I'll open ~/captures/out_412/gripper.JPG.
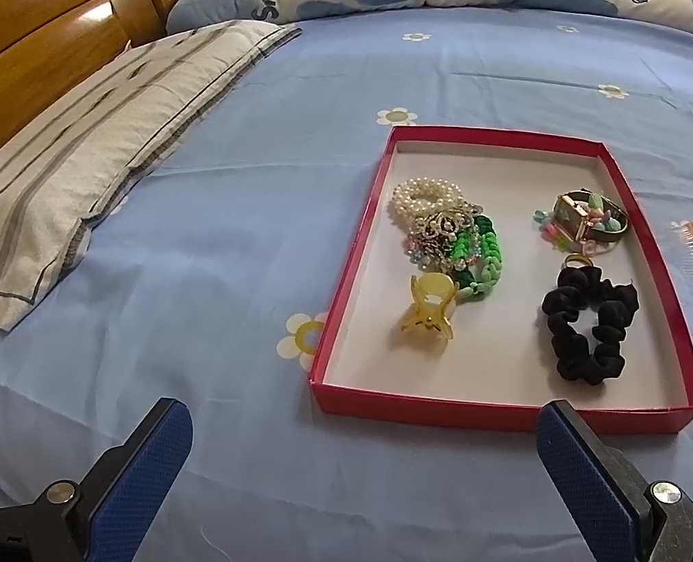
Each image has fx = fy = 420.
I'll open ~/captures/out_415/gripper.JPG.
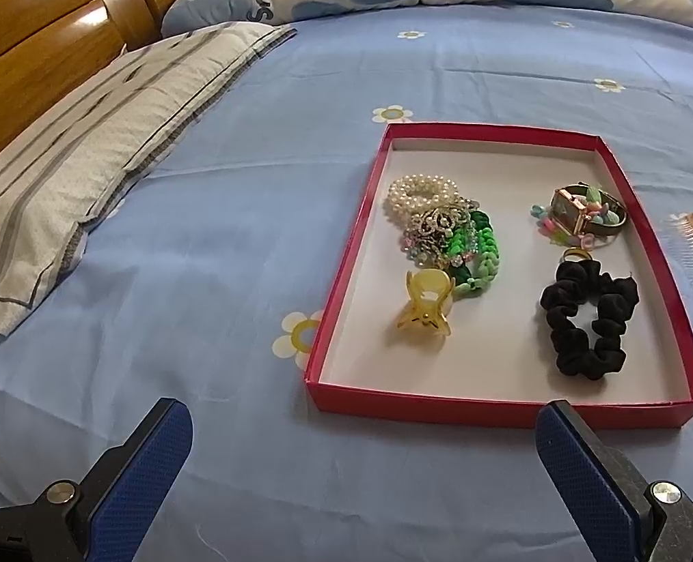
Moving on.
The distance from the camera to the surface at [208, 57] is five hundred ninety-nine millimetres.
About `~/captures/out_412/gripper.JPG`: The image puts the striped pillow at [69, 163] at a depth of three hundred ninety-two millimetres.
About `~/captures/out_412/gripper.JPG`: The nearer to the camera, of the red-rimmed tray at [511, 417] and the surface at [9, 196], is the red-rimmed tray at [511, 417].
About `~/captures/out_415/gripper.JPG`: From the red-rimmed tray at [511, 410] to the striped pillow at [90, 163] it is four hundred seventy-nine millimetres.
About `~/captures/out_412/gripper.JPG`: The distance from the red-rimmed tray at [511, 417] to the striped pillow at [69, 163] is four hundred eighty-seven millimetres.
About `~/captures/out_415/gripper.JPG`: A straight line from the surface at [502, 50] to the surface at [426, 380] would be five hundred seventy-seven millimetres long.
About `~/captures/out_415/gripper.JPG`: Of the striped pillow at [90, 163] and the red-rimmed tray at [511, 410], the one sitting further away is the striped pillow.
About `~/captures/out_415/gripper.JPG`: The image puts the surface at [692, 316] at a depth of two hundred sixteen millimetres.
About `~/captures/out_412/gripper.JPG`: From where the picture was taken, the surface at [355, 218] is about three hundred thirty-seven millimetres away.
